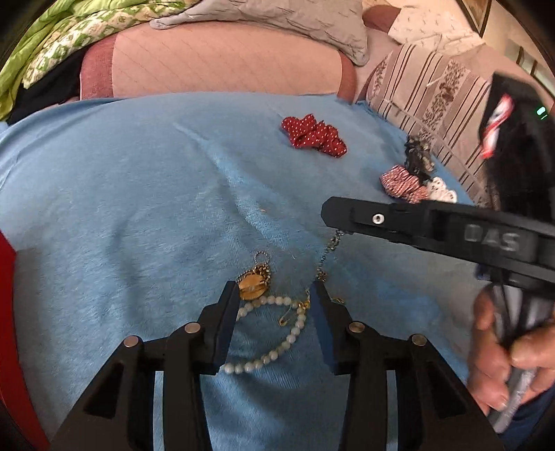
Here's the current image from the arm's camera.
### What's the camera depth reading for the point at column 220, row 312?
Somewhere near 85 millimetres.

### What's the camera depth reading for the point at column 161, row 392?
Somewhere near 83 millimetres.

### What's the camera depth reading for the point at column 127, row 101?
Somewhere near 284 millimetres.

### What's the camera depth reading for the point at column 367, row 148?
Somewhere near 359 millimetres.

### What's the camera depth reading for the point at column 109, row 143?
Somewhere near 196 millimetres.

### What's the camera depth reading for the point at column 297, row 143?
Somewhere near 272 millimetres.

### Checking: how far is the point at column 297, row 219 from my camera right now?
About 197 millimetres.

